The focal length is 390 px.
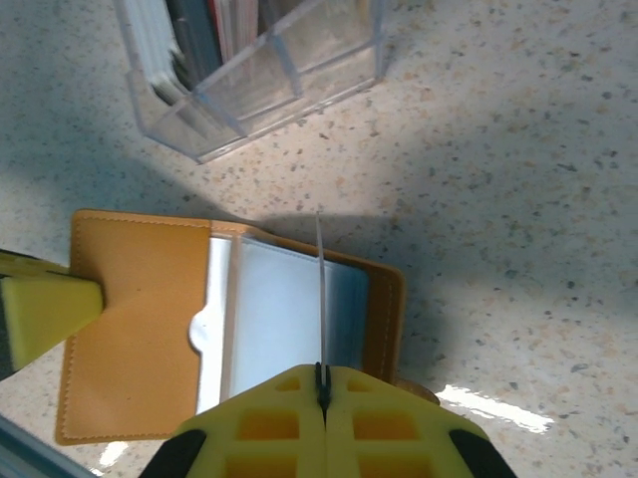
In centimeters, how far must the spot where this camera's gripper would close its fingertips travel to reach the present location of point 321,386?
1.6

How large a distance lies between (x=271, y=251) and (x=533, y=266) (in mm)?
91

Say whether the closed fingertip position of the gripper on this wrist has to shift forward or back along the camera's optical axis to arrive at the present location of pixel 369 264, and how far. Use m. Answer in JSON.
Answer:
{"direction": "forward", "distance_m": 0.053}

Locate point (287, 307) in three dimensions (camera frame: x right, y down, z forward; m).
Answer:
(-0.012, 0.024, 0.144)

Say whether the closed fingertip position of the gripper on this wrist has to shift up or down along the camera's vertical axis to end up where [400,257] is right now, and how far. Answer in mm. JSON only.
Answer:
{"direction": "up", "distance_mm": 29}

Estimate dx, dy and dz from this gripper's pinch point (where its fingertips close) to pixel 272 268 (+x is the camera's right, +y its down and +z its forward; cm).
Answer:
(-1.9, -2.5, 5.3)

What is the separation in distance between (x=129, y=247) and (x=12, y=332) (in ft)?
0.170

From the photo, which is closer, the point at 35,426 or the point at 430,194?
the point at 430,194

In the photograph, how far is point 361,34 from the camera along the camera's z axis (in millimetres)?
117

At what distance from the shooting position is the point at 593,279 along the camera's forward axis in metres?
0.123

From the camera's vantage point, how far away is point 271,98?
0.451 ft

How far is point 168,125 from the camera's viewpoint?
0.135 metres

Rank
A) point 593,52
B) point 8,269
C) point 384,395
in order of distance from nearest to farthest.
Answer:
point 384,395, point 593,52, point 8,269

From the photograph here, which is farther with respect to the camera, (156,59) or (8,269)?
(8,269)

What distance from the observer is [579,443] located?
13.0 cm

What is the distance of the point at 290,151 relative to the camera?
164 millimetres

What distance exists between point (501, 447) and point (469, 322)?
48mm

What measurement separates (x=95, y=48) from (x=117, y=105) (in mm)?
34

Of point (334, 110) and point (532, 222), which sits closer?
point (532, 222)

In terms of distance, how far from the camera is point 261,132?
0.545ft

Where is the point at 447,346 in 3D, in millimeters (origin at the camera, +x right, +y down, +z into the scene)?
(47, 38, 145)

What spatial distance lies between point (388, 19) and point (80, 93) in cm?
17.6

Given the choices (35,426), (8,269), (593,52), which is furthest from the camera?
(35,426)

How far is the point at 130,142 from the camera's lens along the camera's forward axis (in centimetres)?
20.3

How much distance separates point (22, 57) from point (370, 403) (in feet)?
0.941

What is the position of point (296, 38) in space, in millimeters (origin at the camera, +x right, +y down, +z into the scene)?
(-6, -55, 104)

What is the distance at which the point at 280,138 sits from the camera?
0.165 m
